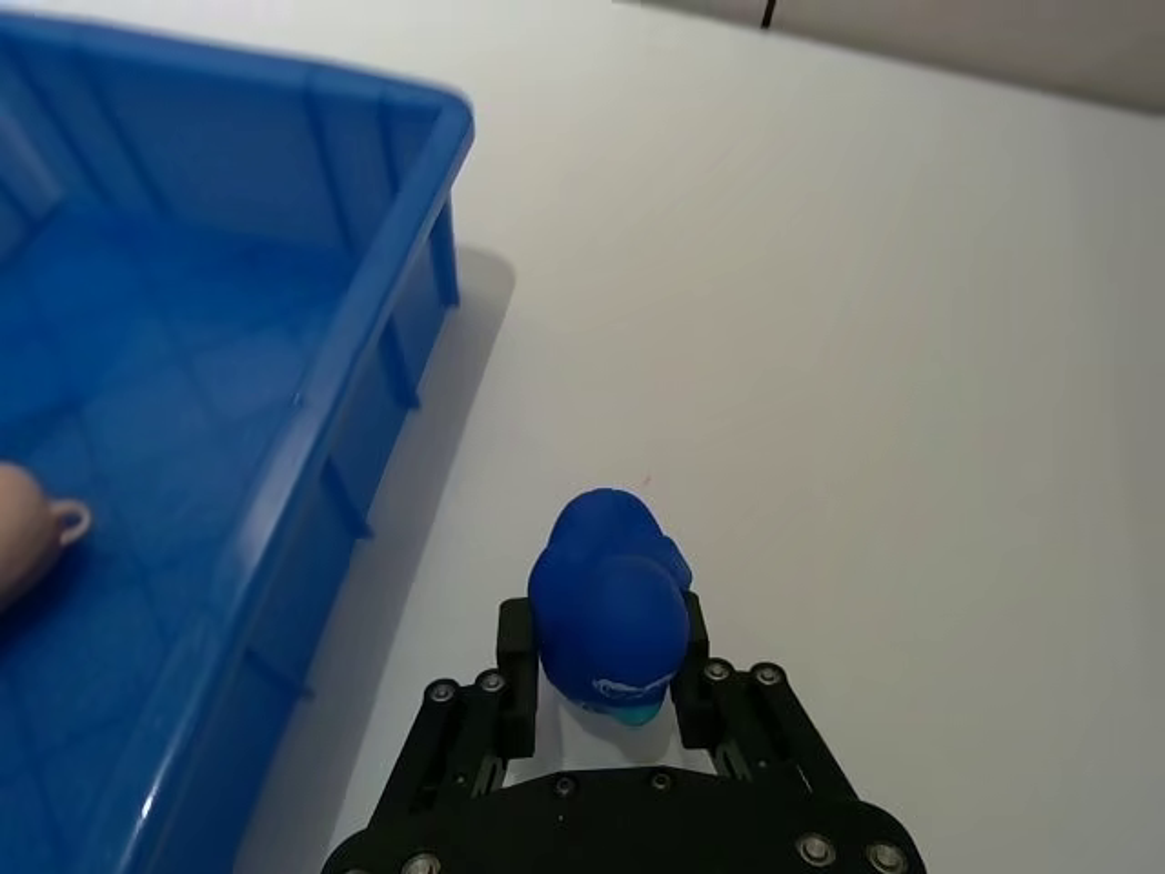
From the viewpoint of this photo, the blue toy is 14.8 centimetres away.
The width across the blue toy works out to 3.7 centimetres.
